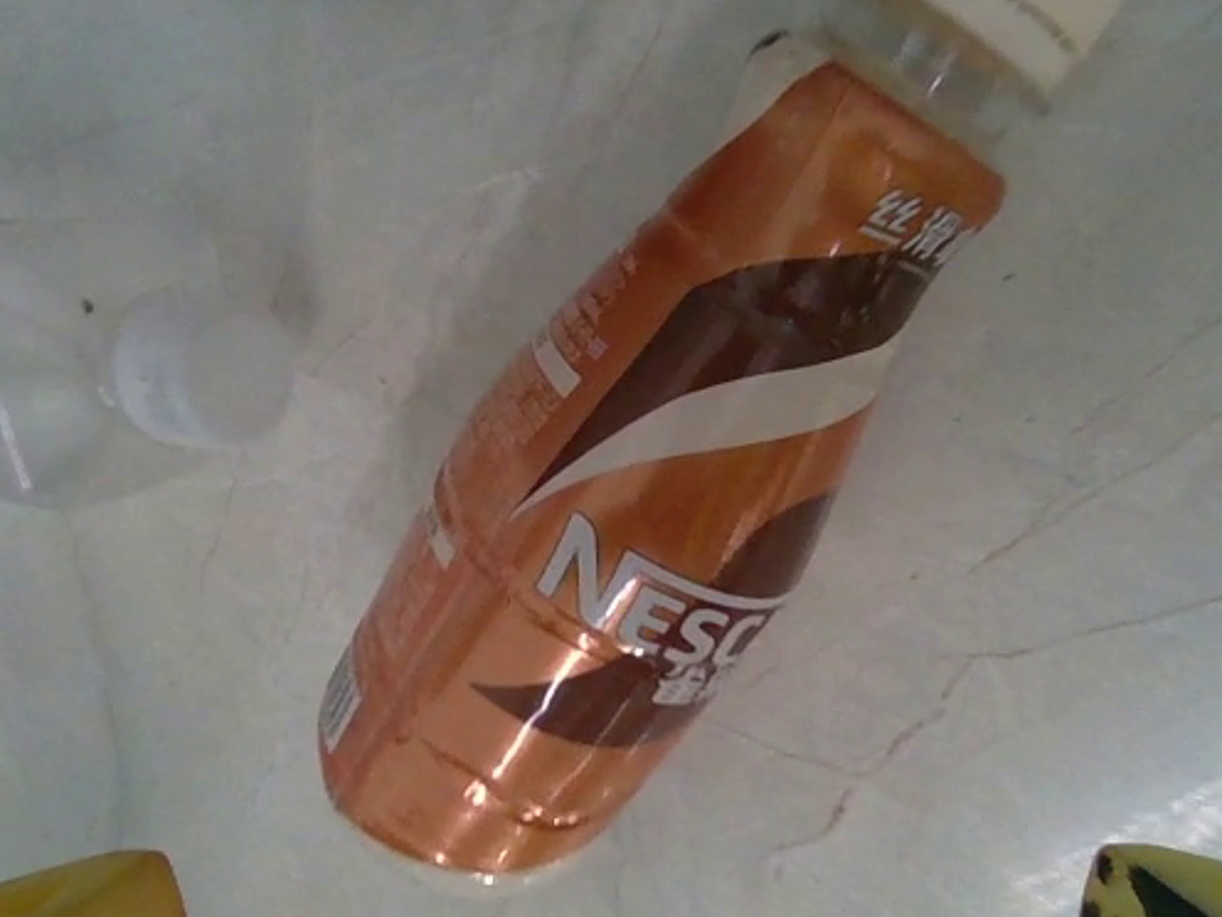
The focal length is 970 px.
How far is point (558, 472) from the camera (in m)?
0.127
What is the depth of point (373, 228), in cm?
19.5
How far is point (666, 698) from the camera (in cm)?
14.0
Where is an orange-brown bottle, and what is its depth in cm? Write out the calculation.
Position in the image: (617, 528)
Endpoints: (580, 292), (853, 445)
Apparent size = sqrt((853 - 580)^2 + (445 - 292)^2) = 313 px
True size ≈ 4.3 cm
Depth = focal length * true size / apparent size = 970 * 4.3 / 313 = 13.3 cm
